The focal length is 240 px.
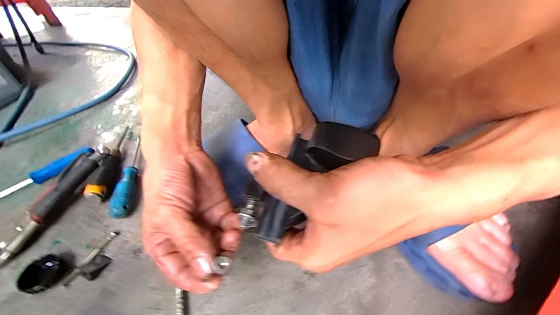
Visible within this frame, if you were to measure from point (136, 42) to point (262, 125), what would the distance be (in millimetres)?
179

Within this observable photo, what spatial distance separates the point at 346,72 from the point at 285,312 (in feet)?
0.846

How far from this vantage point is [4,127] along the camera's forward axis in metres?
0.577

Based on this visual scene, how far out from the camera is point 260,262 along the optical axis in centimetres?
30.4

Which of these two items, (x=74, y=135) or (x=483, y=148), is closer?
(x=483, y=148)

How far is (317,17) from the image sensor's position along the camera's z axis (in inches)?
8.27

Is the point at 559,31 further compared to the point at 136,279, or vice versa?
the point at 136,279

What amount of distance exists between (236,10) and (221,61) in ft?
0.259

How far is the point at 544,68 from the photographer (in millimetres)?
120

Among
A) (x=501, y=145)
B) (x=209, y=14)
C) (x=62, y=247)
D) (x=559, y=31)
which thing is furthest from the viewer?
(x=62, y=247)

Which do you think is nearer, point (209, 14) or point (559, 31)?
point (559, 31)

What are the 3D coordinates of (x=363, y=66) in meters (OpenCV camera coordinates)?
(0.075, -0.083, 0.221)

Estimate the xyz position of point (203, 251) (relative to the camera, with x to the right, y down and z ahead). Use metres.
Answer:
(-0.063, 0.078, 0.202)

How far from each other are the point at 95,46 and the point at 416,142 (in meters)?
1.205

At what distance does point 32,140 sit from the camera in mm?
538

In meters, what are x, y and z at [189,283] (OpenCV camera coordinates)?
(-0.078, 0.108, 0.210)

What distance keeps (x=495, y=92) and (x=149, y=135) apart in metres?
0.284

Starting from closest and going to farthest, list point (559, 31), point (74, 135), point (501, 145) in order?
point (559, 31) < point (501, 145) < point (74, 135)

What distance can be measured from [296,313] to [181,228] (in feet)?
0.519

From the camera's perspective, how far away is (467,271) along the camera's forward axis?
0.241m

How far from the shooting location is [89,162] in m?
0.416

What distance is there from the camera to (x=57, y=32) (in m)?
1.274

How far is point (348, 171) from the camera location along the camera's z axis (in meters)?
0.135
